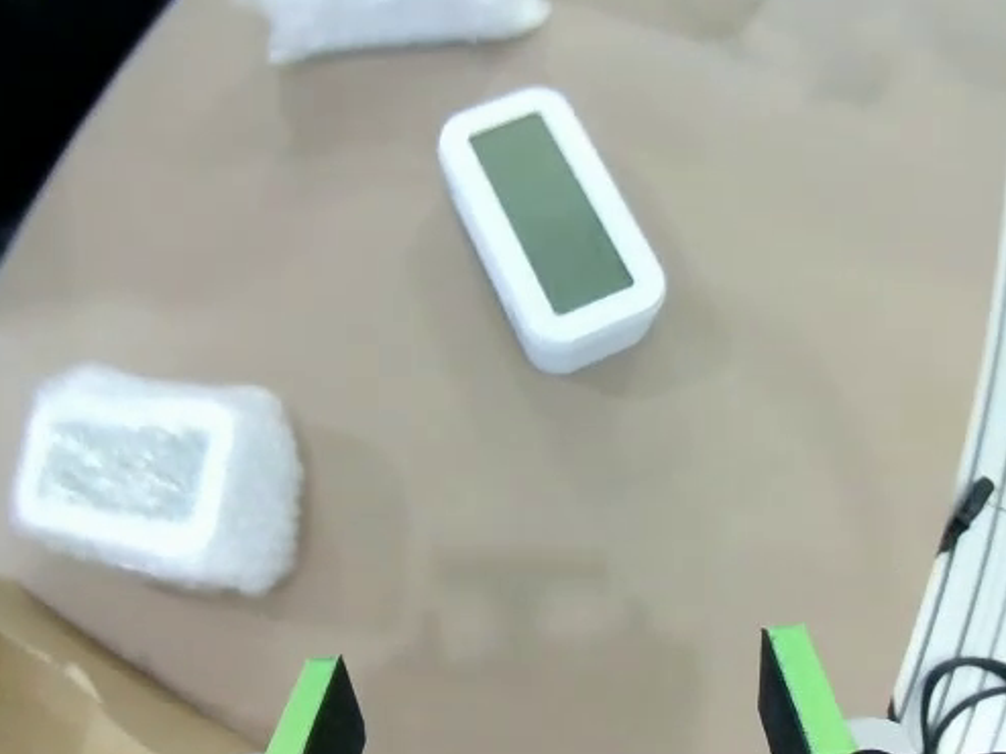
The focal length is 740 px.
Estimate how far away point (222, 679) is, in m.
0.343
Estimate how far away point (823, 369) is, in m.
0.371
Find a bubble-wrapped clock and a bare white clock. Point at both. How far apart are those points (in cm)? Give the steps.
Bubble-wrapped clock: at (153, 479), depth ≈ 29.5 cm
Bare white clock: at (554, 225), depth ≈ 33.7 cm
Offset across the image ≈ 21.4 cm
Depth offset = 33.7 − 29.5 = 4.2 cm
Total distance = √(offset across the image² + depth offset²) = √(21.4² + 4.2²) = 21.8 cm
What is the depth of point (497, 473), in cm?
36.2
